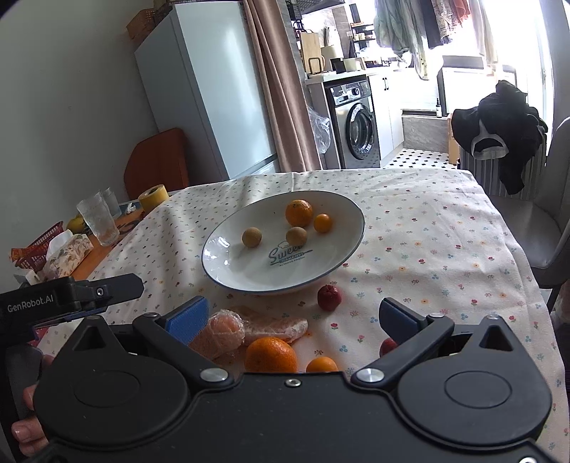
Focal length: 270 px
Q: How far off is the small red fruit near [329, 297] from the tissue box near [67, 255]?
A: Estimated: 60.4 centimeters.
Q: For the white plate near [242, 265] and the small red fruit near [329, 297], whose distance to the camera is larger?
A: The farther one is the white plate.
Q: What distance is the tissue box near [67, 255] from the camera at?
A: It's about 45.7 centimeters away.
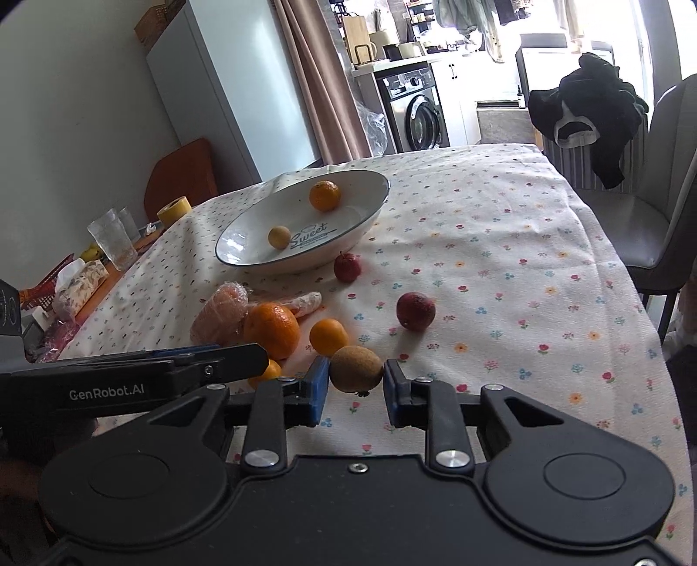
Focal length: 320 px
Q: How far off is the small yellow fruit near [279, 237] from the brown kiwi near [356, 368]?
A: Estimated: 25.0 centimeters.
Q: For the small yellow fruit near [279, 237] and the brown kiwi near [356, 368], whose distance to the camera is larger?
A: The farther one is the small yellow fruit.
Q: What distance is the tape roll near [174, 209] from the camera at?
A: It's about 61.5 centimeters away.
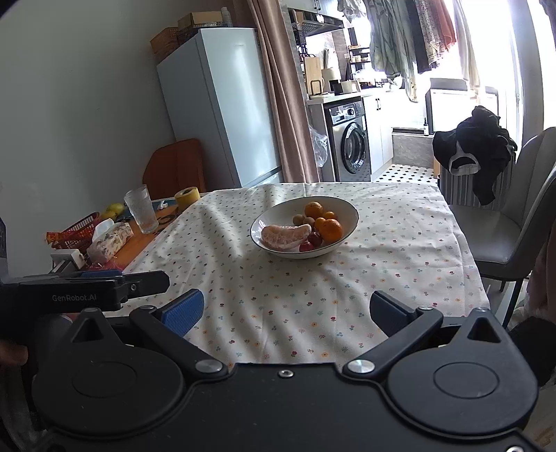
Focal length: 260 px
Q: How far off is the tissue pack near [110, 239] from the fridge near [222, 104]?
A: Estimated: 82.5 centimeters.
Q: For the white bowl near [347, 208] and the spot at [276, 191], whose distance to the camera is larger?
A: The farther one is the spot at [276, 191].
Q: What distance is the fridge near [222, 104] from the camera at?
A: It's about 110.7 centimeters away.
